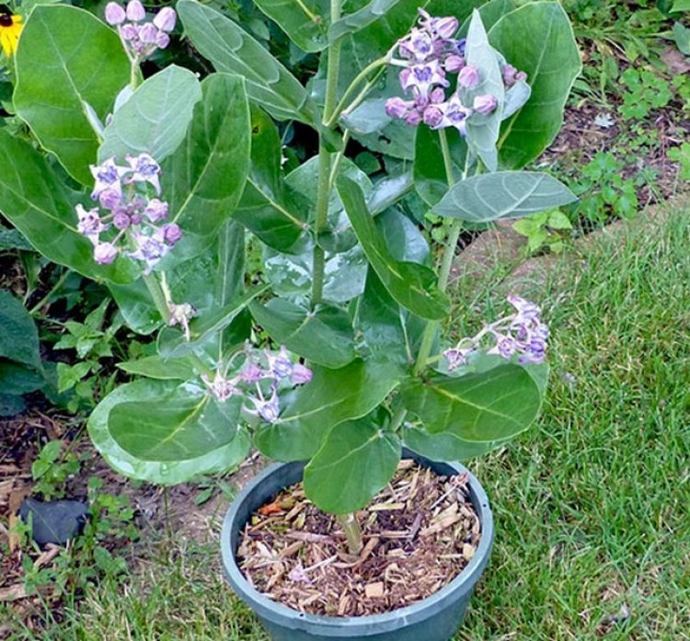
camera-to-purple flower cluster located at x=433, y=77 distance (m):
1.4
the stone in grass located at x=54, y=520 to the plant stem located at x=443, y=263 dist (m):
1.0
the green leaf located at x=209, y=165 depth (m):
1.4
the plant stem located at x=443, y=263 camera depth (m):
1.6
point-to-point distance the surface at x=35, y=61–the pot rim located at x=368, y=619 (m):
0.8
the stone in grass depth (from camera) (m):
2.3
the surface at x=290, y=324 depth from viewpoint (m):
1.6
